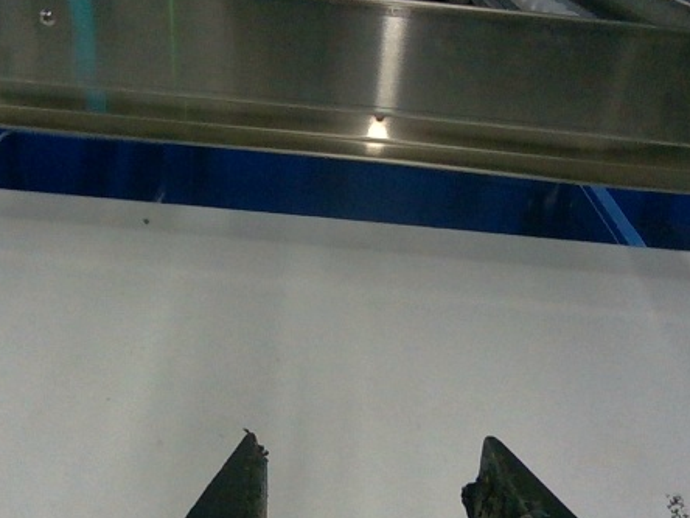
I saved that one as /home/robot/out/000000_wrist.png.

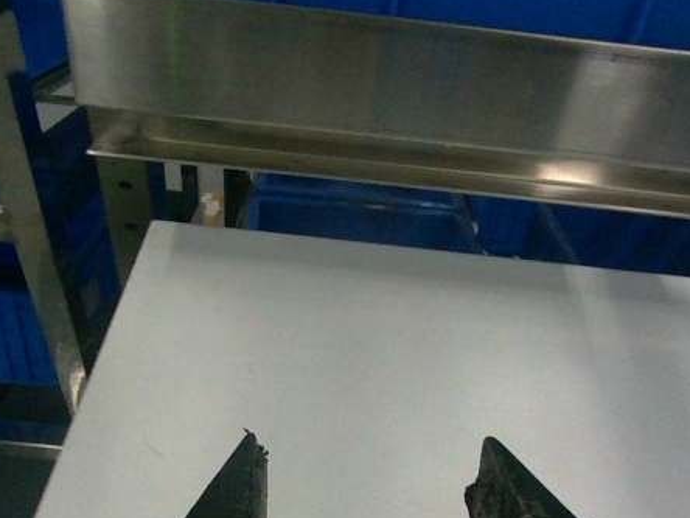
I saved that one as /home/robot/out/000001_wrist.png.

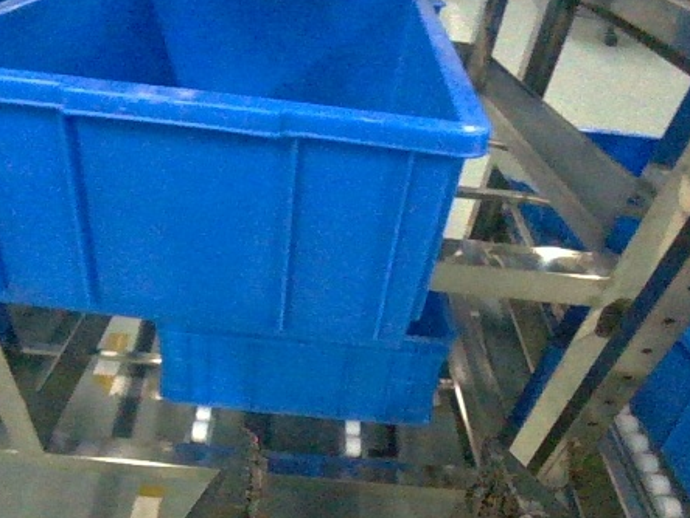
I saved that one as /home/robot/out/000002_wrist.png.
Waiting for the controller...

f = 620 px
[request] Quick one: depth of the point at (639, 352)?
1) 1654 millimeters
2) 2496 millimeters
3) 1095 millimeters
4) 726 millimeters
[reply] 4)
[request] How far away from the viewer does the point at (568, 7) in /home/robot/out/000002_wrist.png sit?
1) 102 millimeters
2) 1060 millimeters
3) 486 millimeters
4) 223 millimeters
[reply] 2)
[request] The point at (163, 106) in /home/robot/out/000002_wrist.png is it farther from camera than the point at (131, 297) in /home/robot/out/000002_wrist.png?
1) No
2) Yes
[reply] 1)
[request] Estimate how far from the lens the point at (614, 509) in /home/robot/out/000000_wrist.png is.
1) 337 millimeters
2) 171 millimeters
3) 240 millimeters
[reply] 1)
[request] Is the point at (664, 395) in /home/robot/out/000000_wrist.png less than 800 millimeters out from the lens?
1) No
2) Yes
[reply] 2)
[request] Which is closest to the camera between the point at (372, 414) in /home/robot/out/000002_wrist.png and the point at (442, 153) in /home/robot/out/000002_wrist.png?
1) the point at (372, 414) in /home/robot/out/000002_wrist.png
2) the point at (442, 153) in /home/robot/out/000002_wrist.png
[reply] 2)
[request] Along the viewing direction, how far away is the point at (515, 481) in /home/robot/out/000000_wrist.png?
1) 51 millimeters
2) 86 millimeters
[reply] 2)
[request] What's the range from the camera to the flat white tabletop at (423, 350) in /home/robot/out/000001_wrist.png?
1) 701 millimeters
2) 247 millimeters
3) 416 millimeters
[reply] 3)
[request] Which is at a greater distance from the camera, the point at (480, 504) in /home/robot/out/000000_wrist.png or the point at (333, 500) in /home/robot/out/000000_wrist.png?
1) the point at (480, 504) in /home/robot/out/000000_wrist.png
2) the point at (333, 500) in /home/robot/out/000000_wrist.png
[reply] 2)
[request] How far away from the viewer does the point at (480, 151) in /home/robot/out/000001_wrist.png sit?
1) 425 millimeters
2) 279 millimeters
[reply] 1)
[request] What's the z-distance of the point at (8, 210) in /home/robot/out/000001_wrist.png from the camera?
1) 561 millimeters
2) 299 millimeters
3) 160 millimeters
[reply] 1)
